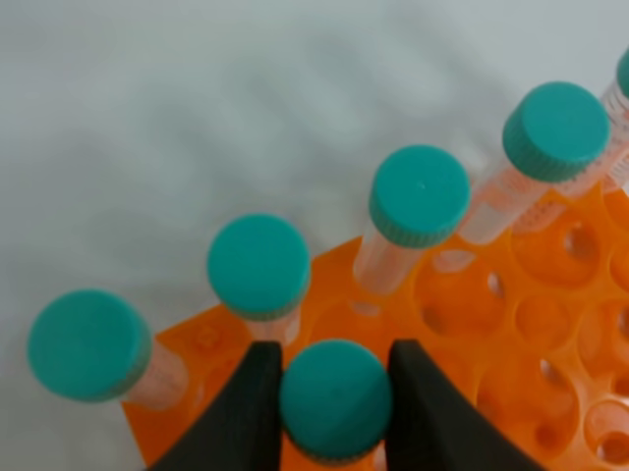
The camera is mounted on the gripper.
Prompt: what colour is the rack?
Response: The rack is orange.

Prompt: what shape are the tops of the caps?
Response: Round, flat discs

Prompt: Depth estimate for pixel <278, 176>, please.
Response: 23.3 centimeters

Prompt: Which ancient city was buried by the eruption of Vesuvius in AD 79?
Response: Pompeii

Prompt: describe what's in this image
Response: A dark two-fingered gripper is around a teal-capped tube at the bottom, with more capped tubes in a row along the edge of an orange rack full of round holes, on a pale grey surface.

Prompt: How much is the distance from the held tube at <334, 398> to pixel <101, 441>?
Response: 12.1 centimeters

